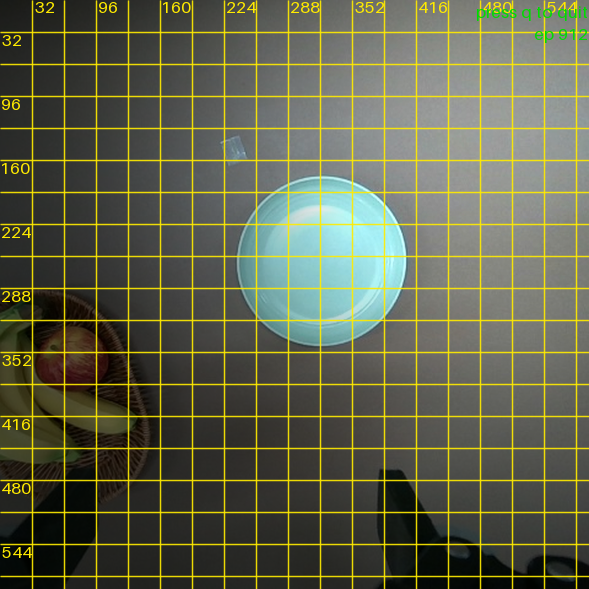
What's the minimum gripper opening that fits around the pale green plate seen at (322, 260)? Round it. 8 inches
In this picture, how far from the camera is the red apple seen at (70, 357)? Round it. Around 21 inches.
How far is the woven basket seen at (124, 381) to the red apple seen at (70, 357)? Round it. It's about 3 inches.
